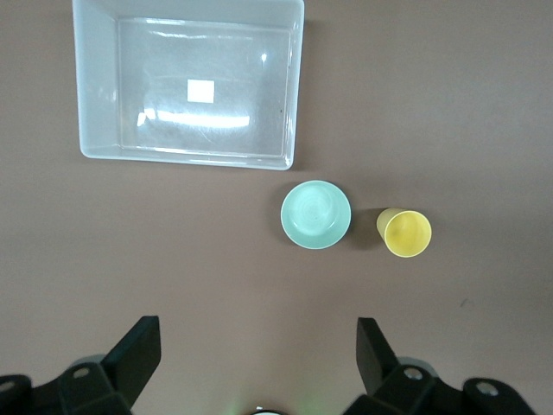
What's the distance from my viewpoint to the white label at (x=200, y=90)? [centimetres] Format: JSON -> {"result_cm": 57.4}
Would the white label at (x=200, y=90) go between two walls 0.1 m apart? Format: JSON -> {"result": true}
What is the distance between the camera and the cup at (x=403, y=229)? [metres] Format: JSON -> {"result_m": 0.611}
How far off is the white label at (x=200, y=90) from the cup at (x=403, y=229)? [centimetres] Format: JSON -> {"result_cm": 43.7}
